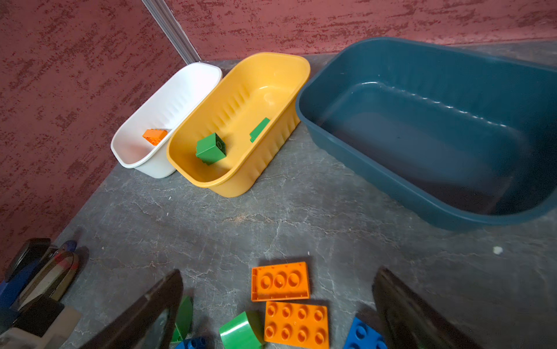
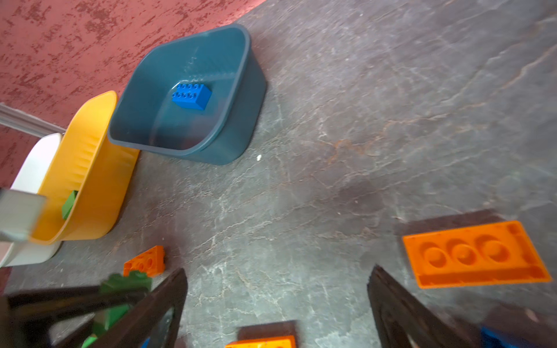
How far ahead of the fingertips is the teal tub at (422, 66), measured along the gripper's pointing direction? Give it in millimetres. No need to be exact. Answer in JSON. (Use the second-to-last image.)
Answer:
{"value_mm": 211}
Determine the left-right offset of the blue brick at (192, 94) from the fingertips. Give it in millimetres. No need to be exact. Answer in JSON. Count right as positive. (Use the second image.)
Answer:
{"right_mm": -125}
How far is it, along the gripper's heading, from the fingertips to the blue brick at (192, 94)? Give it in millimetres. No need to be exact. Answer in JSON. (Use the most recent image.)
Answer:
{"value_mm": 259}
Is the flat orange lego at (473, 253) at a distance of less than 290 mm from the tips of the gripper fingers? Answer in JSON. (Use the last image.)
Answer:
{"value": true}
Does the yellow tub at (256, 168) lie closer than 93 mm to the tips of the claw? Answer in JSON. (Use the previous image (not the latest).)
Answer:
{"value": false}
